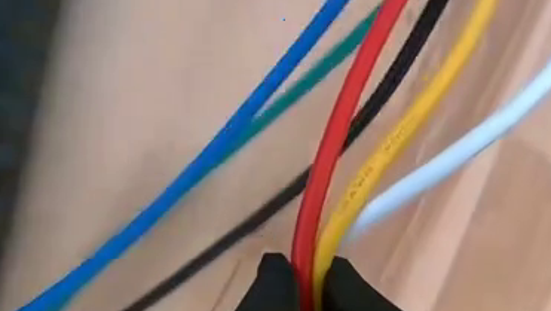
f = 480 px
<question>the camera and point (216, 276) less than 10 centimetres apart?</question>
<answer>No.</answer>
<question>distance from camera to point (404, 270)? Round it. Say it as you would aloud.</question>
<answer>Eighteen centimetres.</answer>
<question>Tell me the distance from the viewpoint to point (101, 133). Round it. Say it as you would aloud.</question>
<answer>Seventeen centimetres.</answer>
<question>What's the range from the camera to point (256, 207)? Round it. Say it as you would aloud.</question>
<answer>Seventeen centimetres.</answer>
